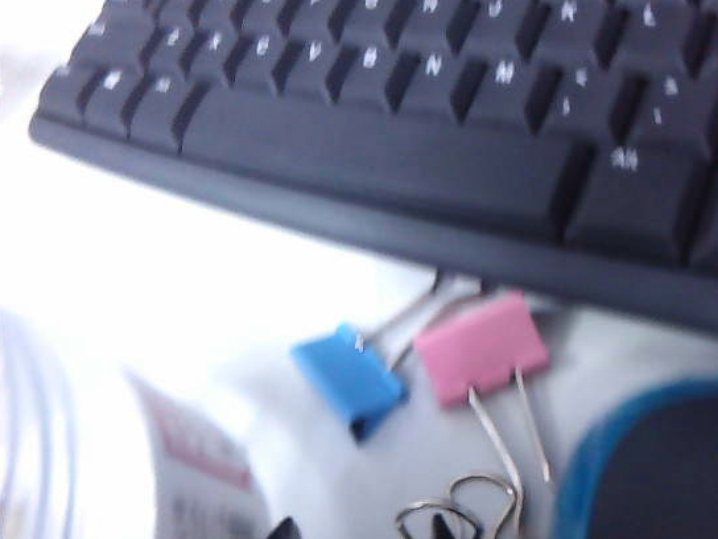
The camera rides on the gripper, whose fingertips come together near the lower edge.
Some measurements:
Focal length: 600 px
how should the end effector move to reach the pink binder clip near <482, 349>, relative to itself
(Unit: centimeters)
Right by 2.0 centimetres, up by 0.5 centimetres, forward by 4.0 centimetres.
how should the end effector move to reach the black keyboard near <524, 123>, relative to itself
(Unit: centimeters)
Right by 3.0 centimetres, up by 4.3 centimetres, forward by 7.4 centimetres.
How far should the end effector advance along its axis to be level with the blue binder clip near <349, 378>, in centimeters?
4.0 centimetres.
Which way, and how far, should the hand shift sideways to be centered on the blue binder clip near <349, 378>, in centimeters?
Left by 0.9 centimetres.
